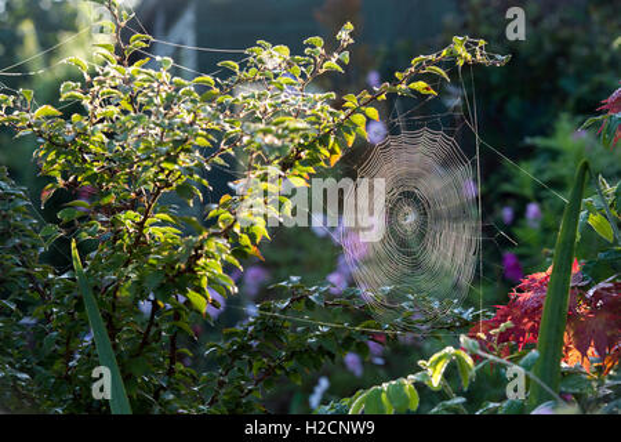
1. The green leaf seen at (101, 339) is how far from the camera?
Estimated at 1.4 metres.
